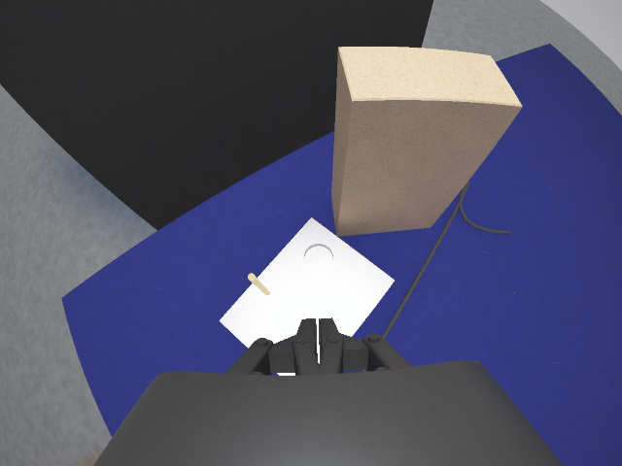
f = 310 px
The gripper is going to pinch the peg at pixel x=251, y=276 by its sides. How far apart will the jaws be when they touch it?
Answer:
0.005m
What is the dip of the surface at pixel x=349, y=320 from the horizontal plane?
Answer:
0°
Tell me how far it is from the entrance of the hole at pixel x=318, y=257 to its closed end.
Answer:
0.007m
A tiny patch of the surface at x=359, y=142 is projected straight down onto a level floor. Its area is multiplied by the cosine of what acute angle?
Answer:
90°
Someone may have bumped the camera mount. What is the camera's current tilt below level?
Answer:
69°
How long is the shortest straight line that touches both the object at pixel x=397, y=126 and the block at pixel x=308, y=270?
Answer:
0.009m
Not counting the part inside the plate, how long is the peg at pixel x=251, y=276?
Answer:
0.059m
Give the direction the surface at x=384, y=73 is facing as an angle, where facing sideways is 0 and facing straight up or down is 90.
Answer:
90°
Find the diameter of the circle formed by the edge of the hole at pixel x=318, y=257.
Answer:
0.024m
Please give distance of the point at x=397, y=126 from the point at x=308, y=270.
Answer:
0.141m
